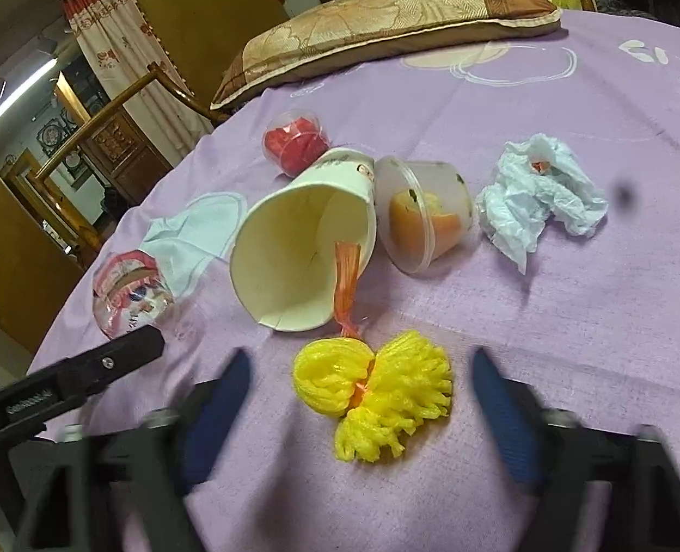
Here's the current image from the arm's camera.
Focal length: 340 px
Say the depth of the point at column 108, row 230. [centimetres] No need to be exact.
339cm
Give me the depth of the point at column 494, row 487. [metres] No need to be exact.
0.09m
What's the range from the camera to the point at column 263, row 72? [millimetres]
463mm
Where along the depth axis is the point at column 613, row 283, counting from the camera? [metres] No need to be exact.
0.11m
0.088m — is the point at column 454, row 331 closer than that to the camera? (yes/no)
no
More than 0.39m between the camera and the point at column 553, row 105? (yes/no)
no
